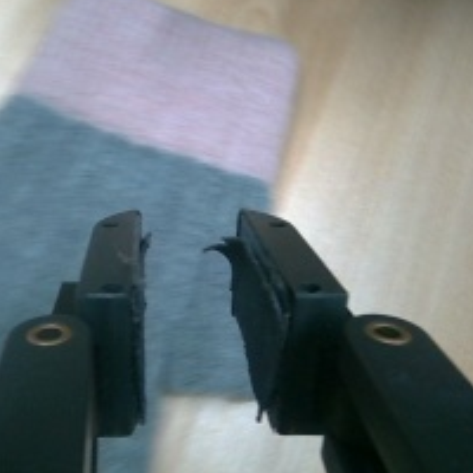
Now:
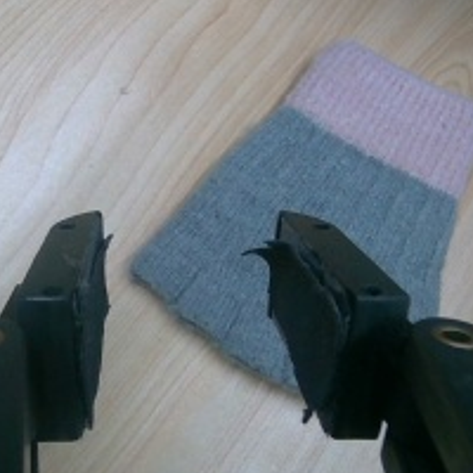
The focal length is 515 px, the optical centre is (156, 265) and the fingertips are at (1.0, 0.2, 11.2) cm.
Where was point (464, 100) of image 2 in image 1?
[262, 40]
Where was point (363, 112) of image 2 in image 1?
[124, 82]
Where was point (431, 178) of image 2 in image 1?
[228, 160]
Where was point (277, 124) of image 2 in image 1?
[5, 123]
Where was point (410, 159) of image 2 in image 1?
[196, 138]
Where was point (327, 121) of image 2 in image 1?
[75, 106]
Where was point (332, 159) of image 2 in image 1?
[86, 161]
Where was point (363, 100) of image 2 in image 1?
[123, 65]
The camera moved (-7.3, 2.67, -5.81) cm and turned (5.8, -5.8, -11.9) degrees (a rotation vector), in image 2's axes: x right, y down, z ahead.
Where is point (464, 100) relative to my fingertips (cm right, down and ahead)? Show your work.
Match in image 1: (262, 40)
Lens distortion: small
Without the rotation = (262, 40) rotated by (-5.8, 5.8, 11.9) degrees = (352, 125)
Parallax in x = 352 − 464 = -112 px
Pixels from centre = 352 − 156 = 196 px
Depth = (focal length × move right − pixels from centre × move ahead) / parallax = (515 × (-7.3) − 196 × (-5.81)) / (-112) = (-3759.5 − (-1138.76)) / (-112) = -2620.74 / (-112) = 23.4 cm
Right of the camera = (x − centre x) × depth / focal length = (464 − 156) × 23.4 / 515 = 14.0 cm
Down from the camera = (y − centre y) × depth / focal length = (100 − 265) × 23.4 / 515 = -7.5 cm
Offset = (right, down, depth) − fingertips = (14.0, -7.5, 23.4) − (1.0, 0.2, 11.2) = (13.0, -7.7, 12.2) cm
Would closing now pinch that exact spot? no
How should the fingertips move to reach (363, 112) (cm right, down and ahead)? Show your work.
Match in image 1: (124, 82)
Lens distortion: small
Without the rotation = (124, 82) rotated by (-5.8, 5.8, 11.9) degrees = (208, 141)
Parallax in x = 208 − 363 = -155 px
Pixels from centre = 208 − 156 = 52 px
Depth = (focal length × move right − pixels from centre × move ahead) / parallax = (515 × (-7.3) − 52 × (-5.81)) / (-155) = (-3759.5 − (-302.12)) / (-155) = -3457.38 / (-155) = 22.3 cm
Right of the camera = (x − centre x) × depth / focal length = (363 − 156) × 22.3 / 515 = 9.0 cm
Down from the camera = (y − centre y) × depth / focal length = (112 − 265) × 22.3 / 515 = -6.6 cm
Offset = (right, down, depth) − fingertips = (9.0, -6.6, 22.3) − (1.0, 0.2, 11.2) = (8.0, -6.8, 11.1) cm
Would closing now pinch that exact spot? no
